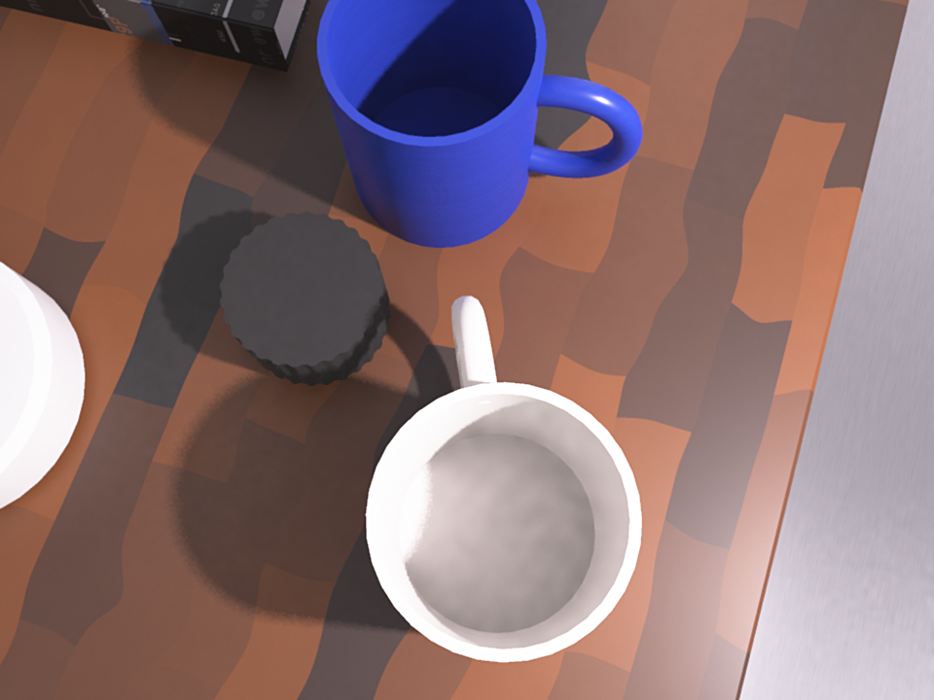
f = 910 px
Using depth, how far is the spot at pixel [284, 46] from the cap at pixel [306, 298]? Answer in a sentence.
I get 119 mm.
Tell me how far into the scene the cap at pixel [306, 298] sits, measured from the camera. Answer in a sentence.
I'd say 316 mm.
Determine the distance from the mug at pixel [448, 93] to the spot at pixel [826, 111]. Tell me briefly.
~153 mm
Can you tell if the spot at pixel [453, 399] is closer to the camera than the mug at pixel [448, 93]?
yes
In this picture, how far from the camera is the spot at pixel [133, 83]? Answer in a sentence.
I'd estimate 372 mm.
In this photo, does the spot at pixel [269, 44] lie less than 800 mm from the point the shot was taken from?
yes
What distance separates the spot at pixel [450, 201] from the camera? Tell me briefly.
Roughly 311 mm.
